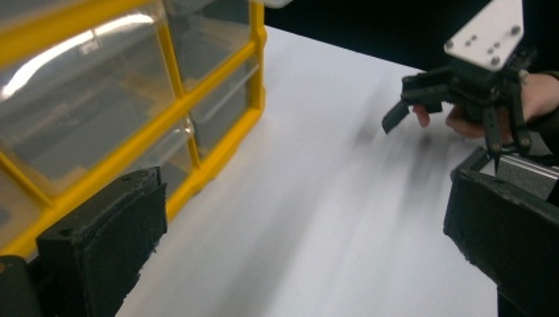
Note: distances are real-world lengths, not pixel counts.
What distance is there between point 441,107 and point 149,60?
322mm

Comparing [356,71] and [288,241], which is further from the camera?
[356,71]

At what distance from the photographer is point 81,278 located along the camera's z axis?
55 millimetres

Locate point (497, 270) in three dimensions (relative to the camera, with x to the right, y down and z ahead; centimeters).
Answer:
(5.7, 2.9, 7.4)

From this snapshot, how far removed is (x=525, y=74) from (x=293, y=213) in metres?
0.269

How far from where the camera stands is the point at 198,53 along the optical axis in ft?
0.804

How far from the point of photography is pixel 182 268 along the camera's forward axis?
0.274 meters

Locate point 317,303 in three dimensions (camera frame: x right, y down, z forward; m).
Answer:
(0.034, 0.133, 0.262)

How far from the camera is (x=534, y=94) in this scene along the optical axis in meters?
0.297

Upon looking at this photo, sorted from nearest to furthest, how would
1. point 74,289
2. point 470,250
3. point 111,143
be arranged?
point 74,289 → point 470,250 → point 111,143

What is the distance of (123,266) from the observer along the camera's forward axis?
0.222ft

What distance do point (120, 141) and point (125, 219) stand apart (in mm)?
160

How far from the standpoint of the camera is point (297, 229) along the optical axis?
1.011 ft

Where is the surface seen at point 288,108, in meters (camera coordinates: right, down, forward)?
(0.013, -0.075, 0.433)

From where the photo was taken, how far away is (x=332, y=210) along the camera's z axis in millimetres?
326

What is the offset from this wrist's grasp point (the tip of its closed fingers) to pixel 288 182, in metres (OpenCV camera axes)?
(0.001, 0.022, 0.234)

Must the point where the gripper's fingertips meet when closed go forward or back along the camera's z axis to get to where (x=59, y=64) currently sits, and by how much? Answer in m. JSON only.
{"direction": "forward", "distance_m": 0.033}

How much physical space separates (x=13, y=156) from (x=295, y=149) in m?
0.283

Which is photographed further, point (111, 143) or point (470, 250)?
point (111, 143)

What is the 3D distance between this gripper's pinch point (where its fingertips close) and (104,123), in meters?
0.150

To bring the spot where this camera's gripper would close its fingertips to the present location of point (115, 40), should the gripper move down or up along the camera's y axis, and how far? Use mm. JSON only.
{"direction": "up", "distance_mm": 77}

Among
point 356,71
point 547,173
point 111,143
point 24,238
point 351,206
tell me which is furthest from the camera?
point 356,71

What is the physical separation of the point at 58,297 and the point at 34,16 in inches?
5.55

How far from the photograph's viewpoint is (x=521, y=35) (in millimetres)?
244

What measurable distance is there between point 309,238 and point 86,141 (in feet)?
0.715

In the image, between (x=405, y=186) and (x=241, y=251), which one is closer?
(x=241, y=251)

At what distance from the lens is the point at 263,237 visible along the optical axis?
0.300 metres
